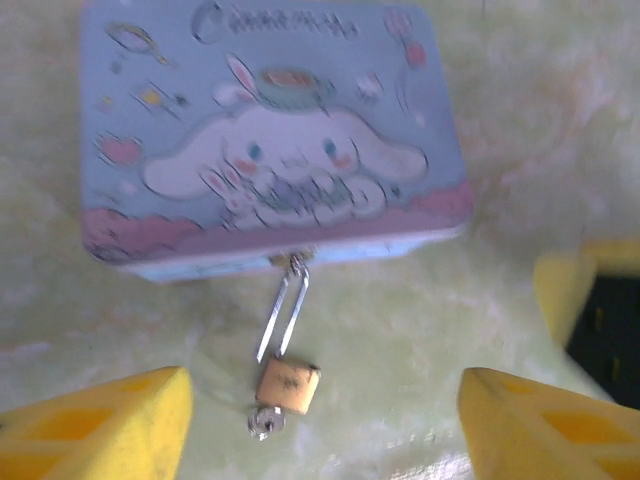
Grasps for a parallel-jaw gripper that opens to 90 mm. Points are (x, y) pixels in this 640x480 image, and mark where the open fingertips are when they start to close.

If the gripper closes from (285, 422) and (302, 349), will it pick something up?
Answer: Yes

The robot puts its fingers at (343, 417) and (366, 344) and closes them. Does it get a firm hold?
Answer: No

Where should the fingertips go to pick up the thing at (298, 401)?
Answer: [[274, 425], [298, 342]]

